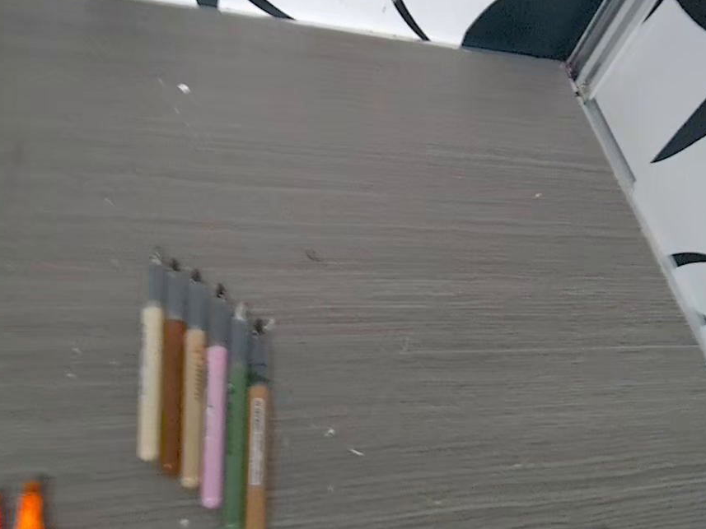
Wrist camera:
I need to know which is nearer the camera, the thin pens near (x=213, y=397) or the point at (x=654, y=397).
thin pens near (x=213, y=397)
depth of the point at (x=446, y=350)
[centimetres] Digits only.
36.5
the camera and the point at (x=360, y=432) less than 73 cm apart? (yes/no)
Yes
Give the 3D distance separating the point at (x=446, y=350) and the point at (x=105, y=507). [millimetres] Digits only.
210
